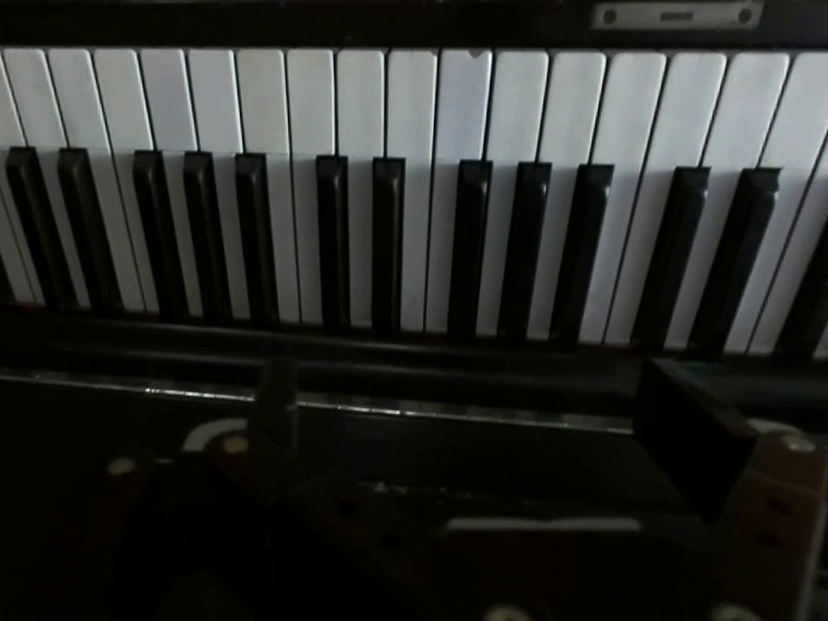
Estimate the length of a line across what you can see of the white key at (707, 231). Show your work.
Physical size ≈ 14.3 cm
Endpoints: (671, 349), (762, 54)
Apparent size = sqrt((762 - 671)^2 + (349 - 54)^2) = 309 px
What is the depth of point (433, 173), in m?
0.307
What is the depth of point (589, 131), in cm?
28.4
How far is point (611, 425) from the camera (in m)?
0.311
